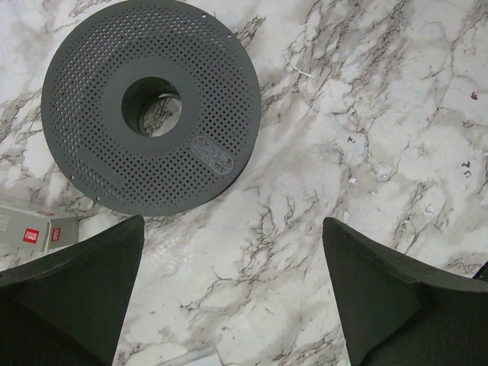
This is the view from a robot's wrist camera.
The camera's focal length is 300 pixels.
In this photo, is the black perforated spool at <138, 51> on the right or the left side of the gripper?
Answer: left
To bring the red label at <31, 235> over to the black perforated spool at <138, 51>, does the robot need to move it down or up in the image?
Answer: up
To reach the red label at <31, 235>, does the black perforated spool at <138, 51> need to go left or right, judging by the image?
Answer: left
